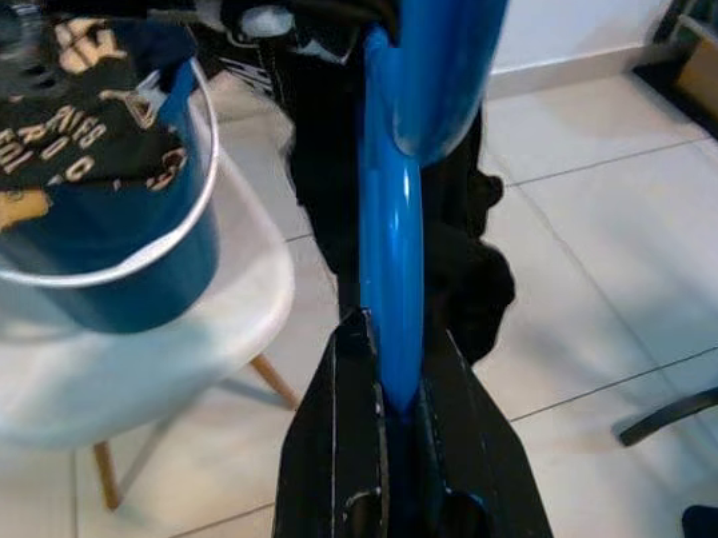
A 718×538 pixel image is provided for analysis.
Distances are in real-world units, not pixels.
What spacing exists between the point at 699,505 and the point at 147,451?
900mm

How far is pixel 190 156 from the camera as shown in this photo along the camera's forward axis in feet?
1.70

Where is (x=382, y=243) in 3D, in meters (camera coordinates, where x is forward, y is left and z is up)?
(0.087, -0.004, 0.004)

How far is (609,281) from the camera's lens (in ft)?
3.64

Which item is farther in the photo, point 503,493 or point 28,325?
point 28,325

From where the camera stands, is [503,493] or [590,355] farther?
[590,355]

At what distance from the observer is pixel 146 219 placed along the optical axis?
511 mm

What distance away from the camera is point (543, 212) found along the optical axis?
121.3 cm

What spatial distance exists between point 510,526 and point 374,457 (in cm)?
1.7

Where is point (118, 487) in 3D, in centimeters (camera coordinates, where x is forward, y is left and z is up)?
(87.3, 39.7, -36.0)

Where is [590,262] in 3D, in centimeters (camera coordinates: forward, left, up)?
(113.5, -48.4, 1.5)

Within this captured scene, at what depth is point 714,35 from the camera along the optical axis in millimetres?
1298

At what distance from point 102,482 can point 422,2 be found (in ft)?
3.00

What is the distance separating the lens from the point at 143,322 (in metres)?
0.63

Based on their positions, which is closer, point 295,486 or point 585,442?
point 295,486

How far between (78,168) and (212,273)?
0.28 m

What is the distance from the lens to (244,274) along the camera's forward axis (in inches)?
27.13

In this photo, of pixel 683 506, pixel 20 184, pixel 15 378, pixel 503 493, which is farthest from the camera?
pixel 683 506

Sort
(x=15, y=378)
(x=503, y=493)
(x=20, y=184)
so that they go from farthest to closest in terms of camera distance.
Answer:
1. (x=15, y=378)
2. (x=20, y=184)
3. (x=503, y=493)

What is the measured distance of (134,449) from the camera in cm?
91.0

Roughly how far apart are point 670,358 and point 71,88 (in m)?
1.05

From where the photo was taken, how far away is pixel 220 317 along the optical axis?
66.3cm
